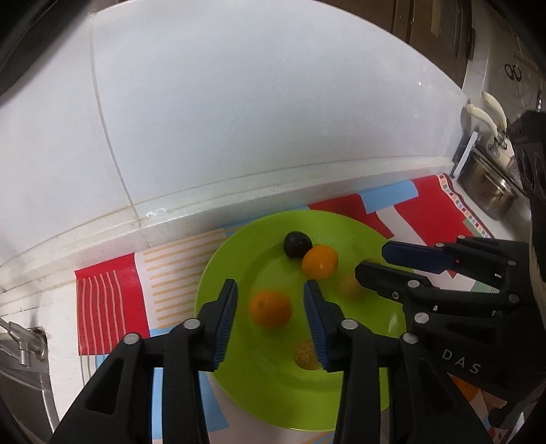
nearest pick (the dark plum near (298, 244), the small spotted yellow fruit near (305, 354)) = small spotted yellow fruit
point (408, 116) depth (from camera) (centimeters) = 22.9
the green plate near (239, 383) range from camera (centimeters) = 12.0
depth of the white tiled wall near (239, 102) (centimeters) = 14.8
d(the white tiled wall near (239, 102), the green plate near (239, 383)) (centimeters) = 21.6
